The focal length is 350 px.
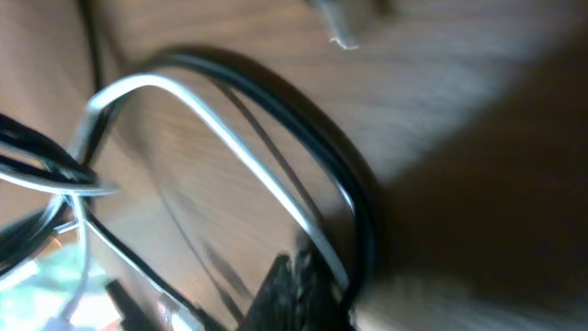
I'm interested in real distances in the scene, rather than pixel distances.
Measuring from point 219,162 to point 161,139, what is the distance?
4.2 centimetres

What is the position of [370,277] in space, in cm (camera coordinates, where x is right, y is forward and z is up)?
(1.7, 7.9, -2.5)

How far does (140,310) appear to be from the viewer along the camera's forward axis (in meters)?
0.478

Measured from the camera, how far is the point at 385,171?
62 mm

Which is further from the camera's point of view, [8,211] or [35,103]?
[8,211]

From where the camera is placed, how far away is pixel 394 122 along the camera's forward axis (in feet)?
0.184

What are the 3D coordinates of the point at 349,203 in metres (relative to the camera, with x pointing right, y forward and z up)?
(0.011, 0.071, -0.008)

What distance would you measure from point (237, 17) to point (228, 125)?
0.103ft

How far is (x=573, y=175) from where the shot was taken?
0.137 feet

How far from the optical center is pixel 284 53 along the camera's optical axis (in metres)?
0.067

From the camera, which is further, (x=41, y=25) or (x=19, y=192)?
(x=19, y=192)

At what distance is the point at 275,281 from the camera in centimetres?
7.5

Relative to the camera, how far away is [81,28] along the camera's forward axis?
0.499 ft

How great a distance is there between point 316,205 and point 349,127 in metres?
0.026

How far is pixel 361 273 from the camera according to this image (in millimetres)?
80

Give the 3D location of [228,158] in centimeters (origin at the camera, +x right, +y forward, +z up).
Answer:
(-2.0, 10.8, 0.2)

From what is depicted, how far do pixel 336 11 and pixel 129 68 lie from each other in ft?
0.342

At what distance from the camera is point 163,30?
9.7cm

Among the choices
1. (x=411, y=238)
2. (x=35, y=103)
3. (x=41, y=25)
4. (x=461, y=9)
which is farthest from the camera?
(x=35, y=103)

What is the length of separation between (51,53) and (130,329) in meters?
0.384

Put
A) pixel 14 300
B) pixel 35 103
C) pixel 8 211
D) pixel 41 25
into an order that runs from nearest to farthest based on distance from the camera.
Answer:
pixel 41 25 < pixel 35 103 < pixel 8 211 < pixel 14 300

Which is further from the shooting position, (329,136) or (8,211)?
(8,211)

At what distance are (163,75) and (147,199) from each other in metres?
0.112
